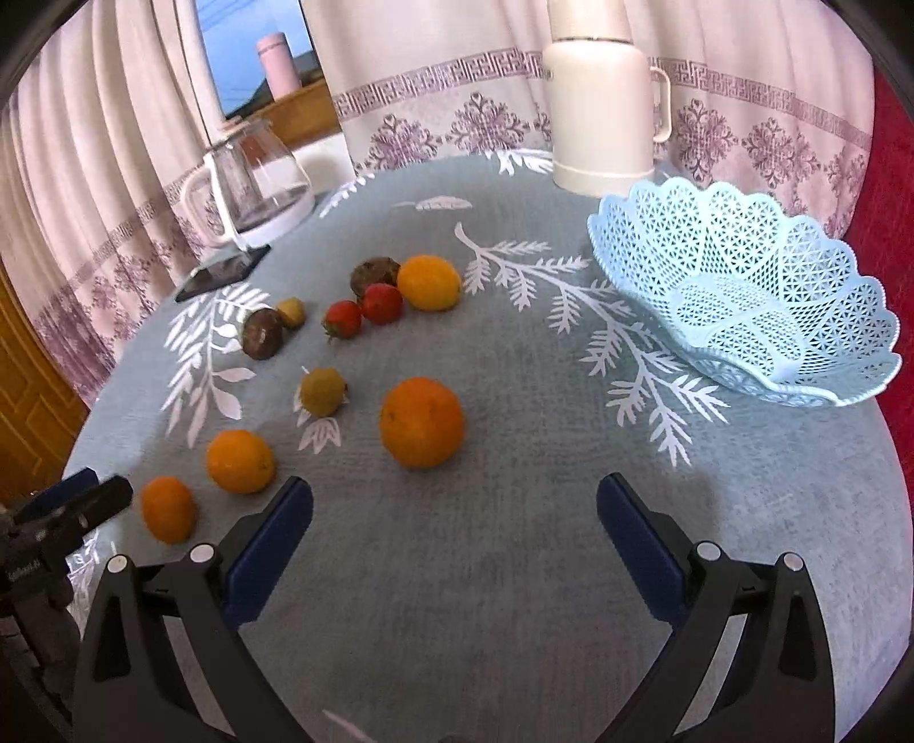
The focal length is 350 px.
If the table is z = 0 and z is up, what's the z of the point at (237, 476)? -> 0.7 in.
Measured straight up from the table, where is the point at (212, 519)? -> 0.0 in.
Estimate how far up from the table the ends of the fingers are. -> 0.9 in.
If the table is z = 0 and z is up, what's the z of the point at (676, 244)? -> 0.7 in.
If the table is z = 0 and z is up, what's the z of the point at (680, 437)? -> 0.0 in.
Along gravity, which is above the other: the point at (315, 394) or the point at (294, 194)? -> The point at (294, 194).
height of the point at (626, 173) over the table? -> 1.2 in.
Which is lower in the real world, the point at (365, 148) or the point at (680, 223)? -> The point at (680, 223).
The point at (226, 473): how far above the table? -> 0.8 in.
